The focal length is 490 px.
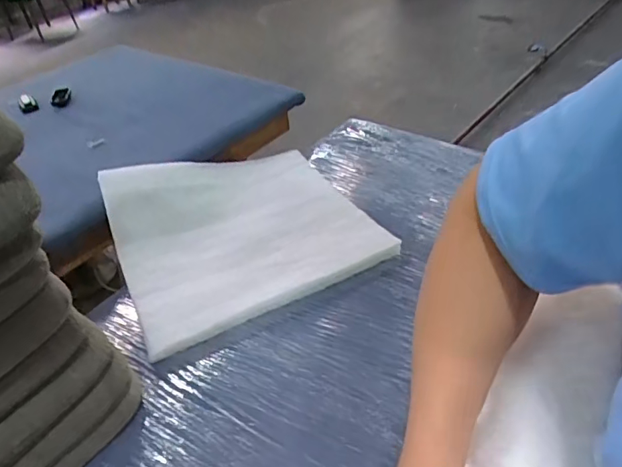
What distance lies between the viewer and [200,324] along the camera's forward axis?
97.1 centimetres

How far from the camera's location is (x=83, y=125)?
1524mm

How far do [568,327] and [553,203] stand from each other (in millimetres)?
163

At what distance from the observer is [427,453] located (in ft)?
1.135

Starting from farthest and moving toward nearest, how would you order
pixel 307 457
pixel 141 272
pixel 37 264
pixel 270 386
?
pixel 141 272, pixel 270 386, pixel 307 457, pixel 37 264

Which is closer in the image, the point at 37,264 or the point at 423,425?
the point at 423,425

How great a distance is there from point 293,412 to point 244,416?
8.2 centimetres

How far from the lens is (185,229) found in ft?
3.794

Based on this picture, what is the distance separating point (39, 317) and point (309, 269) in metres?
0.537

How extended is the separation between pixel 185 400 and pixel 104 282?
1.238m

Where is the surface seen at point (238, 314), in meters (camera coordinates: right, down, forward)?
(-0.147, 0.163, 0.986)

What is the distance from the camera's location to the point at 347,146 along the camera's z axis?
58.04 inches

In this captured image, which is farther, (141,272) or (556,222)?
(141,272)

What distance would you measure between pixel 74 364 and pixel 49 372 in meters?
0.037

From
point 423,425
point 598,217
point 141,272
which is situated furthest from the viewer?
point 141,272

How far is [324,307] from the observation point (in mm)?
999

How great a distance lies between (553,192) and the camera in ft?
0.971

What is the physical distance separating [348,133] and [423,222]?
0.471 meters

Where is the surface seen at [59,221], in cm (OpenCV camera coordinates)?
(-58.7, -2.7, 113.9)

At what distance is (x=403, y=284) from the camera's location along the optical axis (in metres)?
1.029

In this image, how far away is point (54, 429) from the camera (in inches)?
28.33

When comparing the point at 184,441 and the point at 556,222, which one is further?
the point at 184,441

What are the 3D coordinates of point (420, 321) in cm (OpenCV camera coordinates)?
(8.7, 7.0, 39.0)
